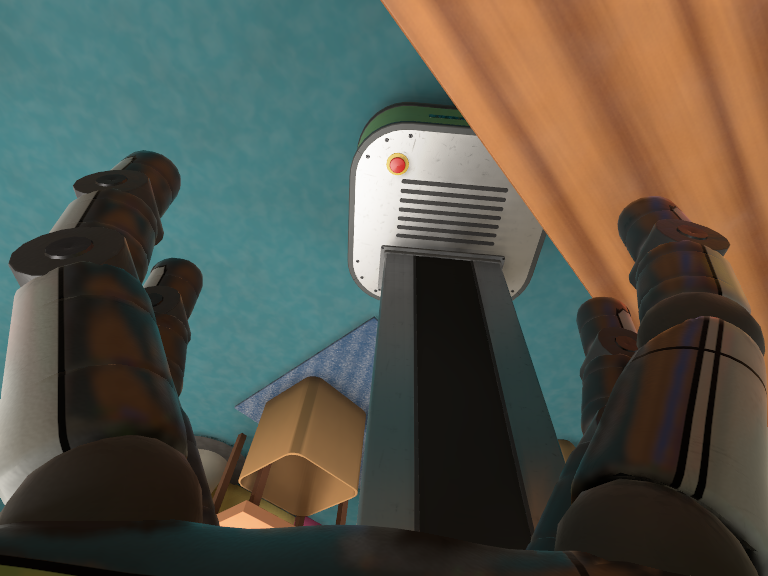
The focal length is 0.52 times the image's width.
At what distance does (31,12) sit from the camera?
3.155ft

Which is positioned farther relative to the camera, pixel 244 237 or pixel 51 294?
pixel 244 237

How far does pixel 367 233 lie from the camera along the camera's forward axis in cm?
96.7

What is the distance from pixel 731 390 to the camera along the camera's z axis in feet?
0.18

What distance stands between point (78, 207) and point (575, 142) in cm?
30.4

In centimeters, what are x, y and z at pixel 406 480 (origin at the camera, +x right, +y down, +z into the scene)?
(2.9, 24.4, 52.2)

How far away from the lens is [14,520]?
0.125 ft

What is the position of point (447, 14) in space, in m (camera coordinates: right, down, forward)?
(0.039, -0.170, 0.256)

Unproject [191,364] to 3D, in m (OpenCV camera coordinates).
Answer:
(-0.763, 0.303, 1.633)

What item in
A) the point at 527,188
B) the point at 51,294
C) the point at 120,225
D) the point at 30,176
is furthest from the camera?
the point at 30,176

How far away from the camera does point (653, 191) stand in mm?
314

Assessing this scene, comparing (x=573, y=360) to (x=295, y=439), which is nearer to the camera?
(x=295, y=439)

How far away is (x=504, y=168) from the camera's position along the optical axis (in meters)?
0.31

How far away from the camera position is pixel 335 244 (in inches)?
50.33

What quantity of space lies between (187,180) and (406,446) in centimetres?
100.8

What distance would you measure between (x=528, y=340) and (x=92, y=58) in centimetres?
150.8

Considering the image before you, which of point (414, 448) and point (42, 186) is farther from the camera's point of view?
point (42, 186)

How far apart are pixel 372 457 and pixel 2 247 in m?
1.52

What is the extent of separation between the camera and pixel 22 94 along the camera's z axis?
1070 mm

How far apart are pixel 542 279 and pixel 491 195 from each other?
52.4 centimetres

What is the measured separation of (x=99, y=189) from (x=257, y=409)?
70.87 inches

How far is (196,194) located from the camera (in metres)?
1.21

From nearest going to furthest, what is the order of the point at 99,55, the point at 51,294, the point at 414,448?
the point at 51,294, the point at 414,448, the point at 99,55
